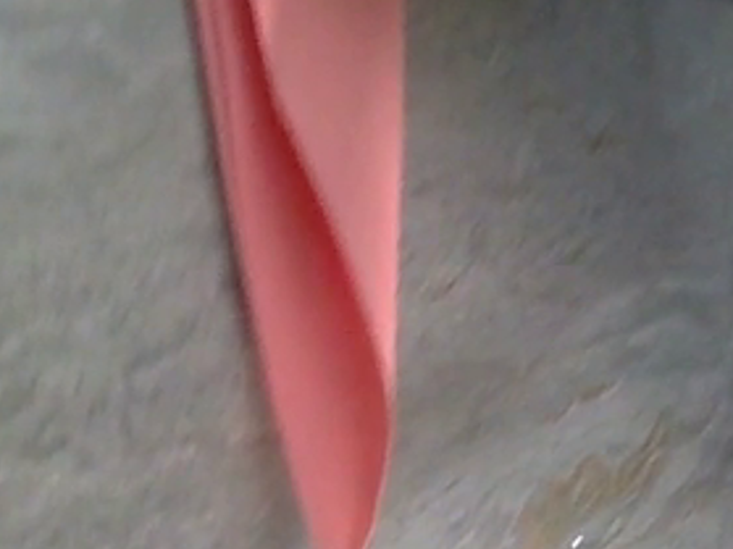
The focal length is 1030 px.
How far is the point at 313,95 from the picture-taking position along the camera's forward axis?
13.7cm

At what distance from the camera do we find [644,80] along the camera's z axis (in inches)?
7.81

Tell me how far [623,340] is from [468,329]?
1.91 inches

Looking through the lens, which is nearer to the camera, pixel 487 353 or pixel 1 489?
pixel 1 489

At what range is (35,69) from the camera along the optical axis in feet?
0.361

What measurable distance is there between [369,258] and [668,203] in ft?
0.287

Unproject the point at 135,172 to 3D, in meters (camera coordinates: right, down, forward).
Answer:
(-0.027, -0.012, 0.120)

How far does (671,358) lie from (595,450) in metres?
0.031

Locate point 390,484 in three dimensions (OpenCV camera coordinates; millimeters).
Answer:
(4, 32, 157)

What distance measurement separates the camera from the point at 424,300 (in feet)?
0.520

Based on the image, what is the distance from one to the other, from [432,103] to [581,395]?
0.224 ft

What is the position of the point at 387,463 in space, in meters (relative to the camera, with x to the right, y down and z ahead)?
(0.003, 0.029, 0.156)

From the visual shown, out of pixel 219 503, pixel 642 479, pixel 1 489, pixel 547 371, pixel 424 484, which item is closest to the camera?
pixel 1 489

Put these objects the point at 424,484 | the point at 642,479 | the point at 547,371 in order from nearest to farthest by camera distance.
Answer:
1. the point at 424,484
2. the point at 547,371
3. the point at 642,479

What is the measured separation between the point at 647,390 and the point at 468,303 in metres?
0.063

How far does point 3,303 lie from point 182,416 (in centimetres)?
2.8

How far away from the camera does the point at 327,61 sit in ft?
0.455

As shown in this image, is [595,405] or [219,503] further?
[595,405]

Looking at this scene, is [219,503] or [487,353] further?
[487,353]

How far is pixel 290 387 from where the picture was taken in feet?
0.455

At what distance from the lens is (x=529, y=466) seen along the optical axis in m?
0.184

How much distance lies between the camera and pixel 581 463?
0.643 ft

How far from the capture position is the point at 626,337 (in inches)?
7.99
